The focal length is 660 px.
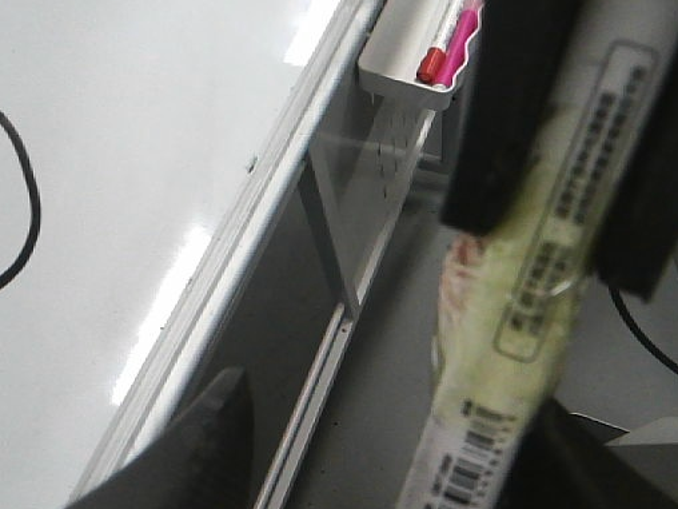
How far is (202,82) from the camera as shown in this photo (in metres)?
0.313

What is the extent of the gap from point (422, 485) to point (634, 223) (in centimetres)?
4.8

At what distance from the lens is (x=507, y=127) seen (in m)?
0.075

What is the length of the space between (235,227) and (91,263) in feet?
0.207

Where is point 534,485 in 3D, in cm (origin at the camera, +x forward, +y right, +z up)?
(9.2, 2.7, -3.2)

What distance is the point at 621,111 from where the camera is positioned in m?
0.072

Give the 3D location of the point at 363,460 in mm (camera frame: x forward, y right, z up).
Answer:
(1146, 43, -352)

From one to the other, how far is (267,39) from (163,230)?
0.382 ft

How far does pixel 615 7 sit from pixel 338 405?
115.4 centimetres

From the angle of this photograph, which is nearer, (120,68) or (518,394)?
(518,394)

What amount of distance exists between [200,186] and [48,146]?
0.063 metres

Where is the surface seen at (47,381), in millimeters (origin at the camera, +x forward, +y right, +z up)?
(257, -109, -47)

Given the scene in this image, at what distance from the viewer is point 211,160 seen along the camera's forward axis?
0.308m

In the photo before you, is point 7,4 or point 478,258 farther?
point 7,4

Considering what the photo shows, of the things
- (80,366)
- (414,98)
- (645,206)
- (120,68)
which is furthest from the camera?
(414,98)

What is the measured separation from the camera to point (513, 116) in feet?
0.244

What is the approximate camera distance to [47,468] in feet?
0.825

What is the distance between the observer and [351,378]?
3.939 ft

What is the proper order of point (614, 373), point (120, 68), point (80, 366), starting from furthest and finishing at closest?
1. point (614, 373)
2. point (120, 68)
3. point (80, 366)

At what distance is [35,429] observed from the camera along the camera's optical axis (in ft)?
0.827

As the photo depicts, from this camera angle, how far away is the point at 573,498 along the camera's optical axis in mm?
78

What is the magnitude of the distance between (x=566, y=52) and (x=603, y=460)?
0.051m

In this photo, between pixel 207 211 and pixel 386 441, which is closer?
pixel 207 211
